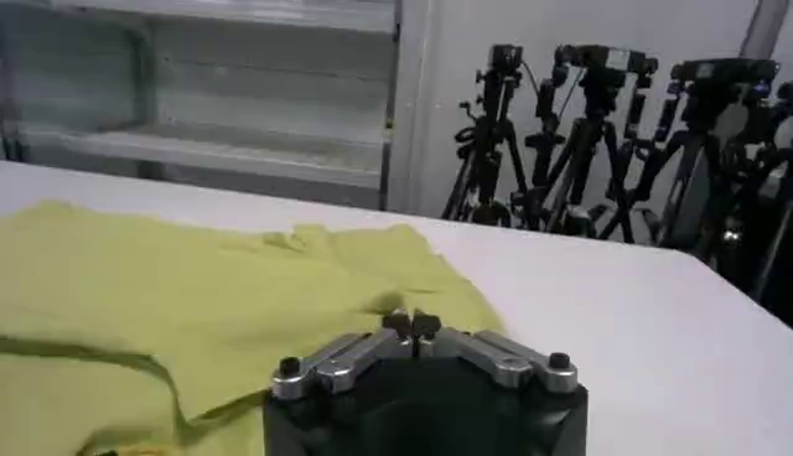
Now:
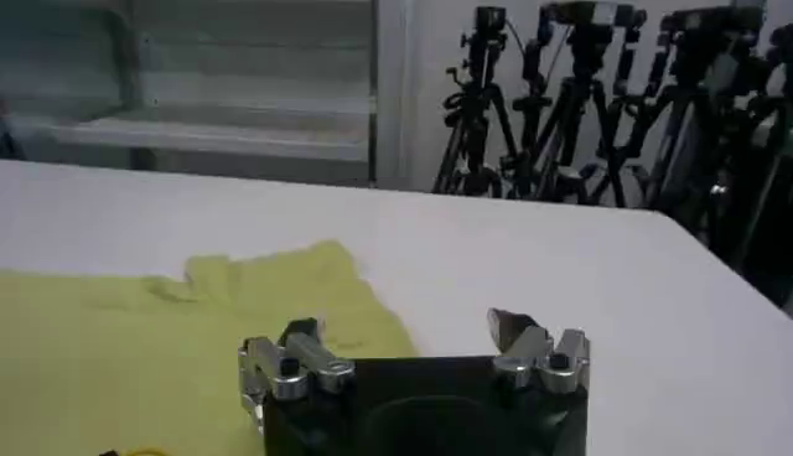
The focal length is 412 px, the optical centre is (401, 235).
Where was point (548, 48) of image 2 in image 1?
[561, 89]
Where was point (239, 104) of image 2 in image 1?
[253, 126]
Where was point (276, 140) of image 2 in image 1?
[289, 162]
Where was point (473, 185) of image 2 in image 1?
[482, 218]
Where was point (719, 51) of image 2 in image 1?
[729, 102]
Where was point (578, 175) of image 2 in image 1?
[586, 215]
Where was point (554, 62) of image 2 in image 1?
[566, 103]
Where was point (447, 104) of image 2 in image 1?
[459, 137]
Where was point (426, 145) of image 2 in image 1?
[435, 177]
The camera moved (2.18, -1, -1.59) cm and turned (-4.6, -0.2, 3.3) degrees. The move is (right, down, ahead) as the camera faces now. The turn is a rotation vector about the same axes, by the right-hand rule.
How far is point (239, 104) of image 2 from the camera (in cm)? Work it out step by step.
In image 1: (253, 126)
Lens distortion: small
With the camera's turn undone = (253, 126) rotated by (4.6, 0.2, -3.3) degrees = (244, 99)
Disparity in x = 244 - 239 = 5 px, too small to triangulate
Estimated depth ~ 141.0 cm
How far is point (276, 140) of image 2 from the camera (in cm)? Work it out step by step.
In image 1: (289, 162)
Lens distortion: small
With the camera's turn undone = (289, 162) rotated by (4.6, 0.2, -3.3) degrees = (284, 134)
Disparity in x = 284 - 276 = 8 px, too small to triangulate
Estimated depth ~ 104.3 cm
